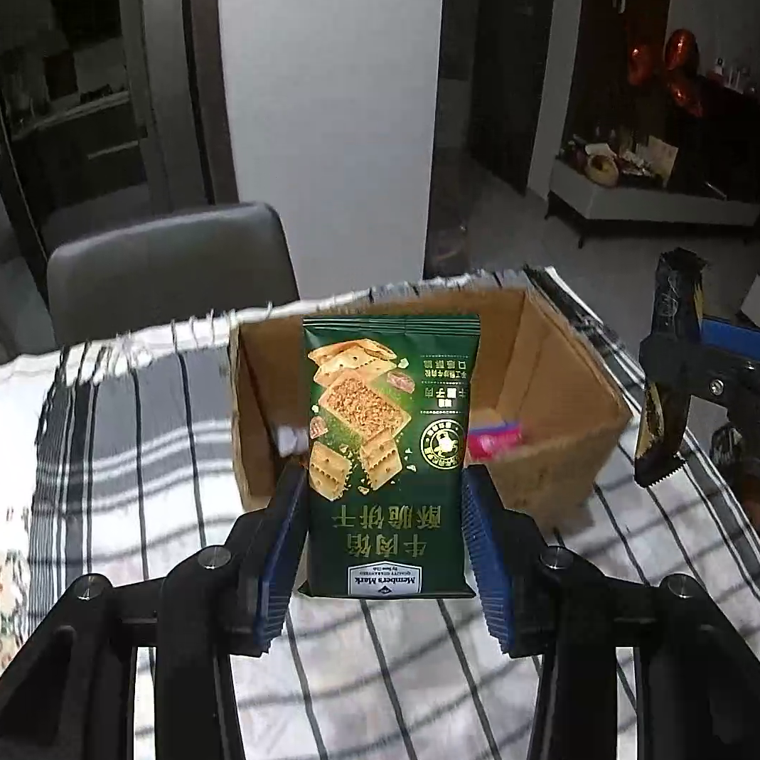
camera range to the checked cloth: 24.3 cm
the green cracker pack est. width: 4.2 cm
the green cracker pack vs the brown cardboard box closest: The green cracker pack
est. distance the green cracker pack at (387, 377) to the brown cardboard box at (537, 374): 25.9 cm
